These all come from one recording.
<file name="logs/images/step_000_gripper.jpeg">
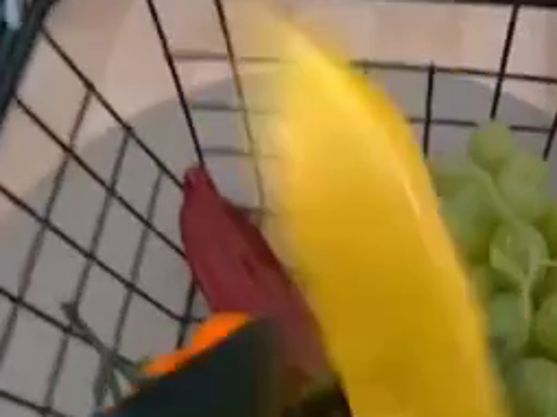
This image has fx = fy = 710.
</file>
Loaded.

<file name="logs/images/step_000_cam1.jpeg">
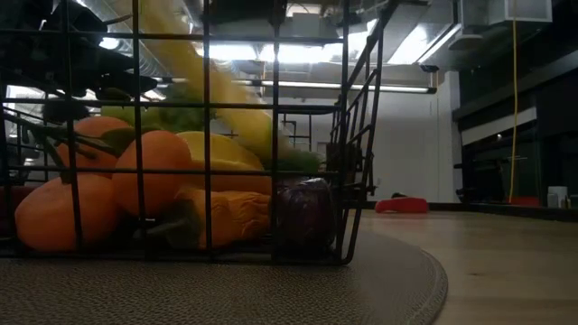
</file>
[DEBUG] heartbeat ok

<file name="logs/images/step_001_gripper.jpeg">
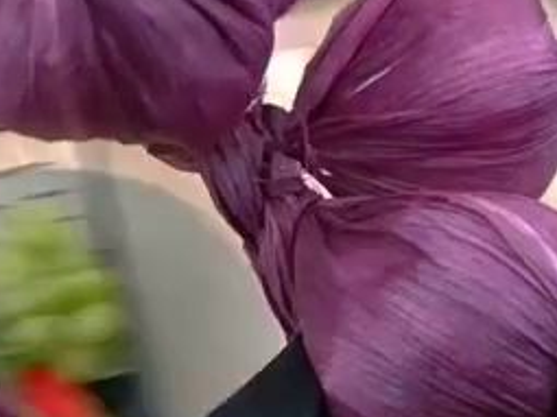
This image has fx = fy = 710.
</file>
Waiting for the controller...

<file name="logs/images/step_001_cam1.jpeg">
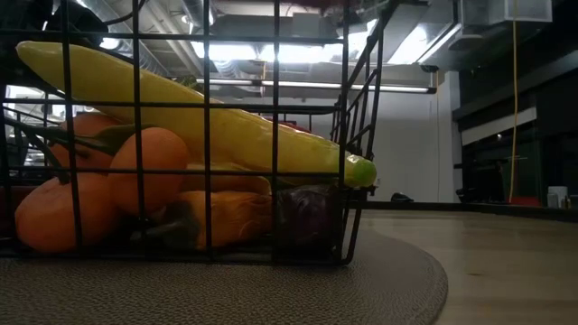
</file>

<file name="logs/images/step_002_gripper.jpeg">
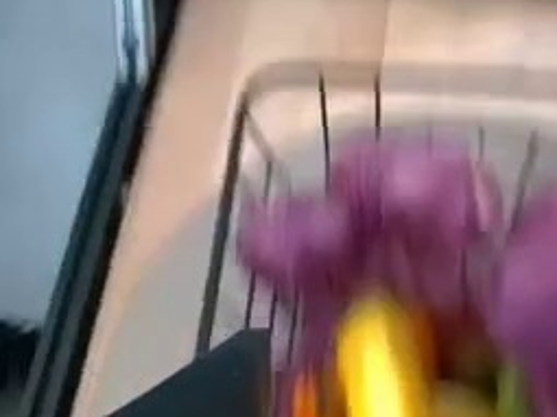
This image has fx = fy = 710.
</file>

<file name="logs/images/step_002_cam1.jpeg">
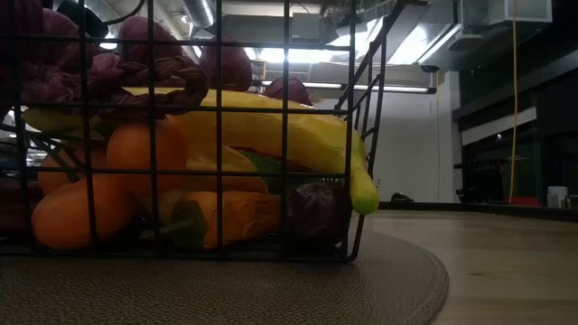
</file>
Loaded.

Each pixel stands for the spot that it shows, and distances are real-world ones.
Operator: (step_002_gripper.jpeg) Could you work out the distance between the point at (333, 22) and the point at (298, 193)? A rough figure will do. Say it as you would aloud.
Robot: Thirteen centimetres
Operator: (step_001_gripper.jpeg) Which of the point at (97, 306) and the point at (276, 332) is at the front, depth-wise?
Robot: The point at (97, 306)
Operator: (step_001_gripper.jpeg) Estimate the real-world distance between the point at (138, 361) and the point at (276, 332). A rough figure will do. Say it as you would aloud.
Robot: Nine centimetres
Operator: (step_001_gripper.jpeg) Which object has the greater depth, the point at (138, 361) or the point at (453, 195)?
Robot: The point at (138, 361)
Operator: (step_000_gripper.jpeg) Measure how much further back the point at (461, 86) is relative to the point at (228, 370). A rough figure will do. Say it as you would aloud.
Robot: Twenty-eight centimetres
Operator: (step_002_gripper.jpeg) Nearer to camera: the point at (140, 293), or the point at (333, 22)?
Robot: The point at (140, 293)
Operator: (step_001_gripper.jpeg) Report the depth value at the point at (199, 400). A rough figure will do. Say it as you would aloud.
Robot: Forty-seven centimetres
